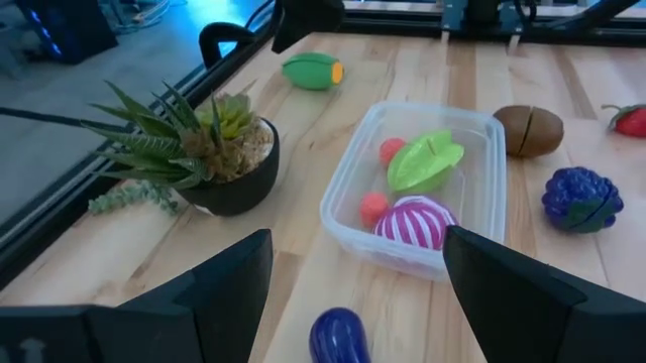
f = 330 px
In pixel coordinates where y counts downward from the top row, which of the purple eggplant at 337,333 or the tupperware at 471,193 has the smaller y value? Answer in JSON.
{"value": "the tupperware"}
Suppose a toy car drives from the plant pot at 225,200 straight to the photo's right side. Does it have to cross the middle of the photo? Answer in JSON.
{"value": "yes"}
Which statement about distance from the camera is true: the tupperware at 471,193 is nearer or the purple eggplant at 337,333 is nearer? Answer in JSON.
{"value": "the purple eggplant is nearer"}
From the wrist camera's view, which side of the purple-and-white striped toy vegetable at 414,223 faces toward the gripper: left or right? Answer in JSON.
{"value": "left"}
